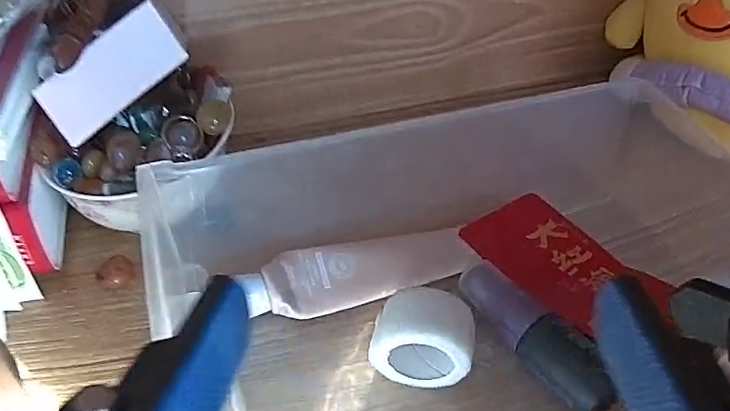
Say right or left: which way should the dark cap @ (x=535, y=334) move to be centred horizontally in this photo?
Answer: left
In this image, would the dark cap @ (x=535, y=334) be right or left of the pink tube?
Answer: right
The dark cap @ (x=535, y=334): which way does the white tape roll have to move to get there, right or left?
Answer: right
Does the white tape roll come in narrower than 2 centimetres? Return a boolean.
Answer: false
